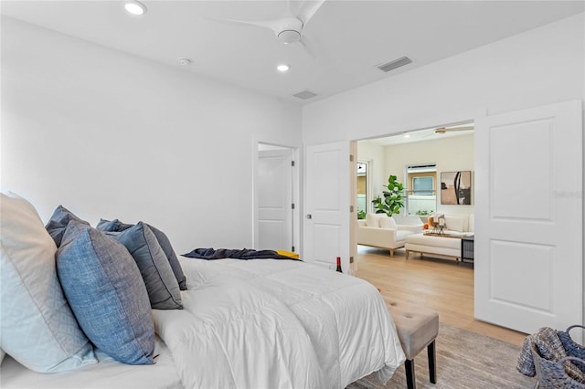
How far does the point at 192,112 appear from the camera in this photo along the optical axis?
12.0ft

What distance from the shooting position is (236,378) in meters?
1.06

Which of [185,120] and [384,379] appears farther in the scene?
[185,120]

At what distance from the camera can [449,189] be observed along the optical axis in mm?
7680

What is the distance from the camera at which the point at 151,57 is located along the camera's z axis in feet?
10.8

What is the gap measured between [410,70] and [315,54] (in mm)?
1295

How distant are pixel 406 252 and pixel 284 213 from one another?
2.89 metres

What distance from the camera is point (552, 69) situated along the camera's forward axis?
8.77 ft

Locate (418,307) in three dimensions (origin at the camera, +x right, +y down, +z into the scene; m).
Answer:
(0.89, 0.80, 2.09)

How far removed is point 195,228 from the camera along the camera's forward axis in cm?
366

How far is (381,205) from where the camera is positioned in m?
8.23

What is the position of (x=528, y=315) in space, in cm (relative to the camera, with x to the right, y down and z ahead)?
(217, 111, 270)

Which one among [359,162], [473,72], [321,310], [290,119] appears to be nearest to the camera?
[321,310]

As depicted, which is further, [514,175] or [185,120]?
[185,120]

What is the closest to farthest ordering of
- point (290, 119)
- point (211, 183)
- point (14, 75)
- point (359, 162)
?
point (14, 75), point (211, 183), point (290, 119), point (359, 162)

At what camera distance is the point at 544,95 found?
8.90 feet

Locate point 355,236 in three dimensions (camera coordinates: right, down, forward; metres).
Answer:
(0.96, 0.64, 4.50)

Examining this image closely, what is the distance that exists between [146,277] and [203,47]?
2.60m

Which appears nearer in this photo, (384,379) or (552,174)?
(384,379)

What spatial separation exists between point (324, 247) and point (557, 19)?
3636 mm

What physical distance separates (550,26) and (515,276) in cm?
232

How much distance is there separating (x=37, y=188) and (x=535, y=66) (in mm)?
4713

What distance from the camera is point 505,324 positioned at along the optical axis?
9.31 ft
